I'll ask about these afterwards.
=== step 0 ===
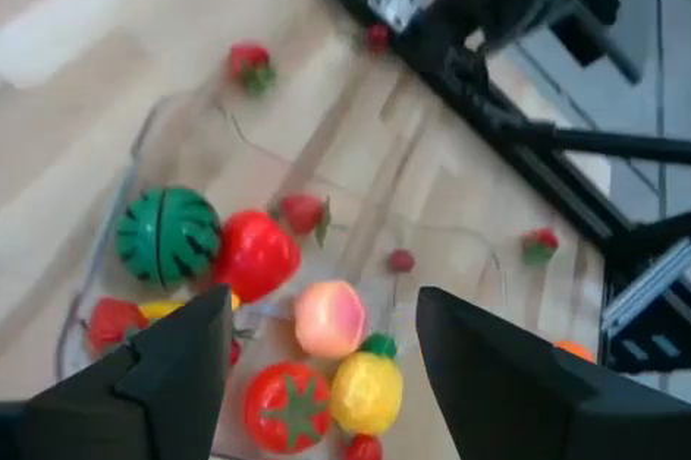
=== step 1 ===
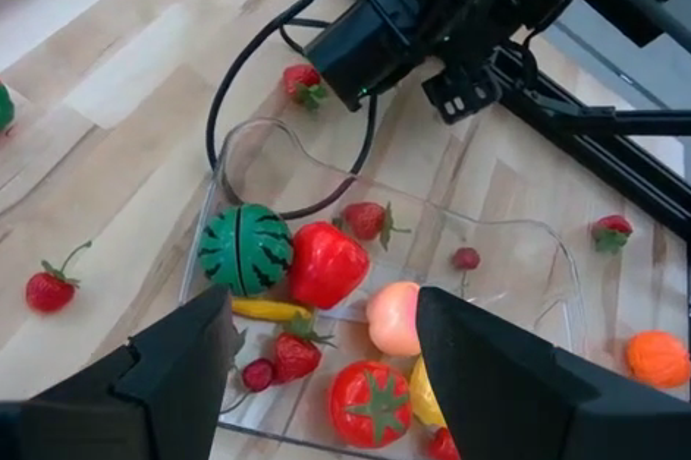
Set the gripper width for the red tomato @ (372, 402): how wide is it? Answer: 4.9 centimetres
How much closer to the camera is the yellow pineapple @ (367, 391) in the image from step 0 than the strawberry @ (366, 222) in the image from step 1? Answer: 7.3 centimetres
